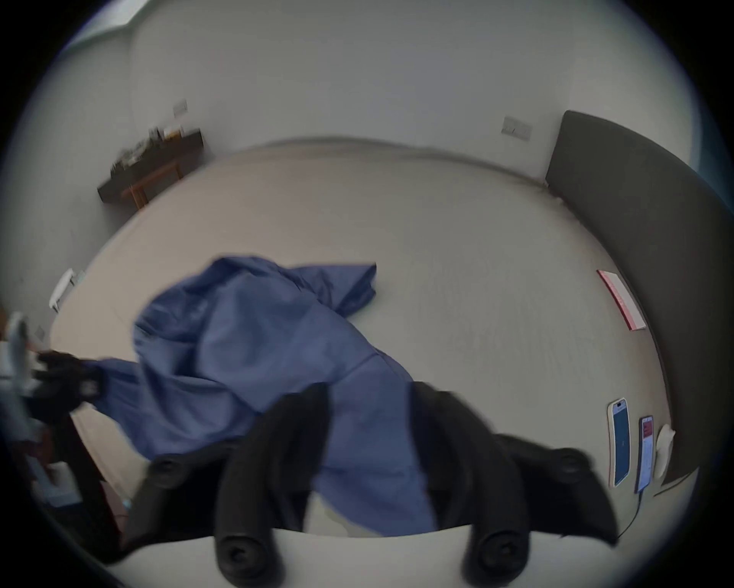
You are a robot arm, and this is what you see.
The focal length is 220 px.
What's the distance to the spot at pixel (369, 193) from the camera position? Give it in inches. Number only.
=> 20.7
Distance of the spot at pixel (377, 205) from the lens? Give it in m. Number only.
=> 0.479
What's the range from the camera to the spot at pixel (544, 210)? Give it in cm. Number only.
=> 58.4
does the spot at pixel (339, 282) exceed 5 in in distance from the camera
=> Yes
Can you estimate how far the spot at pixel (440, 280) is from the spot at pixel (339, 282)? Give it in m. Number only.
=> 0.165
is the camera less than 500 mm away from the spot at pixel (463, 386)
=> Yes
